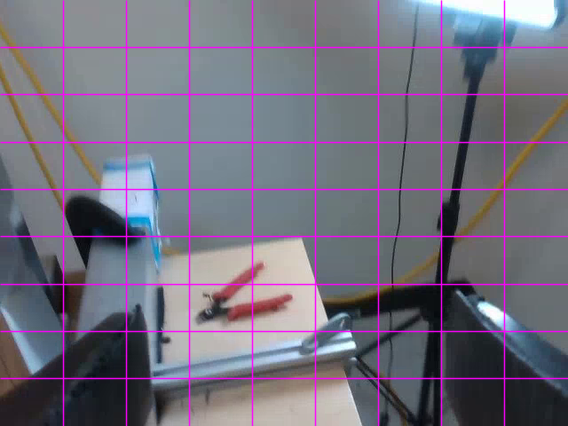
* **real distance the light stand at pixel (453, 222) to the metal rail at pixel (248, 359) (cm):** 57
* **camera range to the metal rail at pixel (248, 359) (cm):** 66
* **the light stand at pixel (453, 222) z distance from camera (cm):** 106
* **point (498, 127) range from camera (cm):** 143
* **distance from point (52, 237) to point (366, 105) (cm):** 86
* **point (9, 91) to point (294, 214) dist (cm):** 76
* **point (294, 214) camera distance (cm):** 155
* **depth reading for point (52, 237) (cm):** 136
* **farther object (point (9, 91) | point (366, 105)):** point (366, 105)
